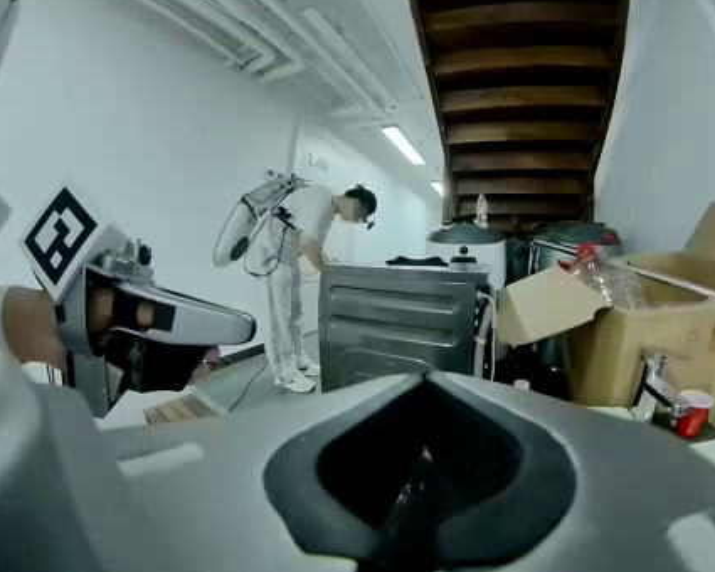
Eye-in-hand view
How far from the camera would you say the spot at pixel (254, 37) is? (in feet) 4.3
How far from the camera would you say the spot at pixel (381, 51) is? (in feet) 5.3
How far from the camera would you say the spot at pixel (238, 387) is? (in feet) 5.5
